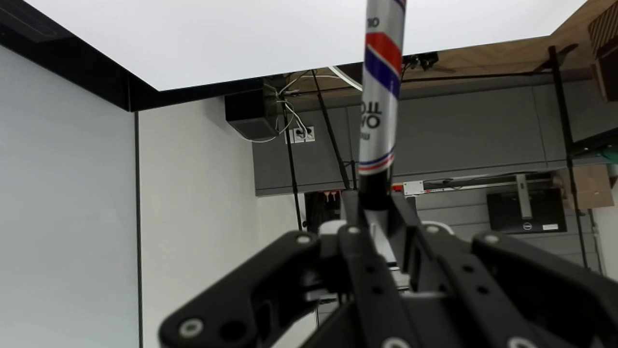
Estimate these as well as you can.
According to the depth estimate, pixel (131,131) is 1.25 m from the camera.
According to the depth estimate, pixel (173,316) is 0.09 m from the camera.
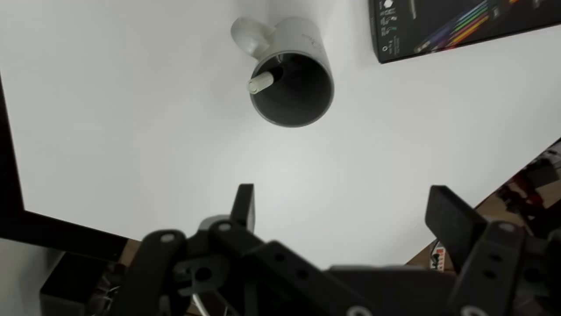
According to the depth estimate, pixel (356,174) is 0.55 m from the camera.
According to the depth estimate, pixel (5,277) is 1.43 m from the camera.
